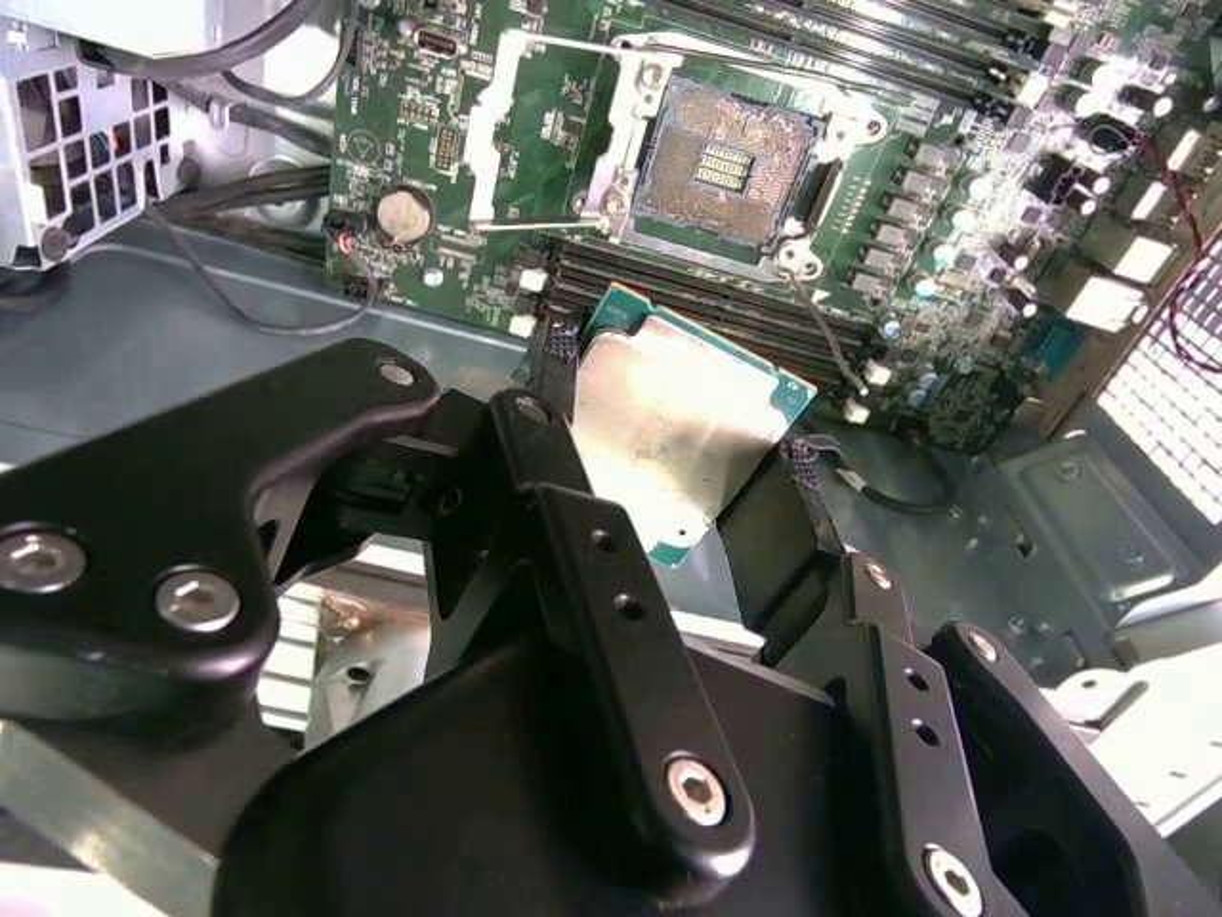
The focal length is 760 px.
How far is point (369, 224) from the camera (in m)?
0.30
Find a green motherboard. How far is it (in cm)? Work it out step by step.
Pixel: (936, 172)
Endpoints: (329, 225), (1175, 225)
Size in the image = 1175 - 329 = 846 px
Real size ≈ 31.5 cm
Depth = focal length × real size / size in the image = 760 × 31.5 / 846 = 28.3 cm
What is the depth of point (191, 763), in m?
0.06
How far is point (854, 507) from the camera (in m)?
0.30
